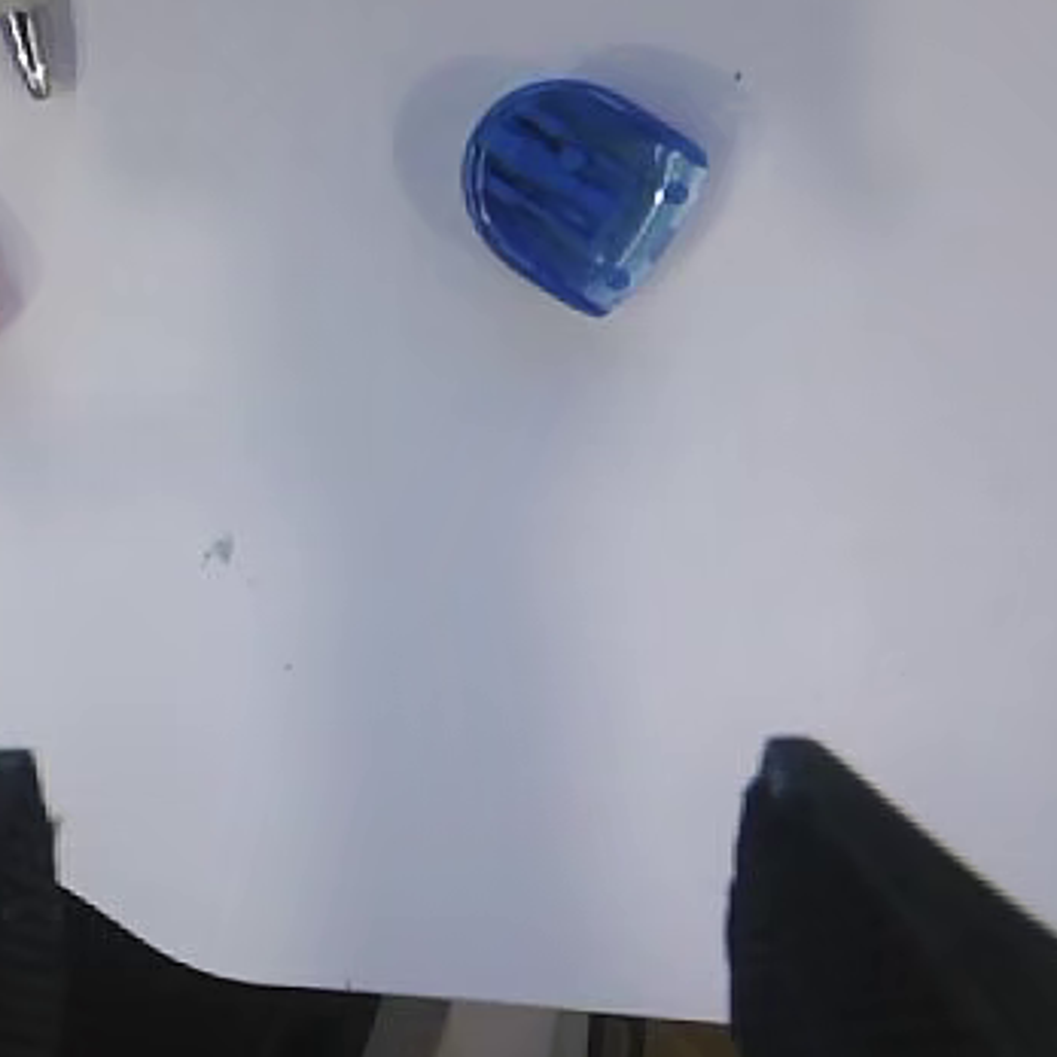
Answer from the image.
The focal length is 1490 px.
- Can the hand, opened 9 cm, get around the blue pencil sharpener seen at (580, 181)? Format: JSON
- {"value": true}
- What distance is the blue pencil sharpener seen at (580, 181) from the camera at? Use cm. Round it. Format: JSON
- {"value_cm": 27}
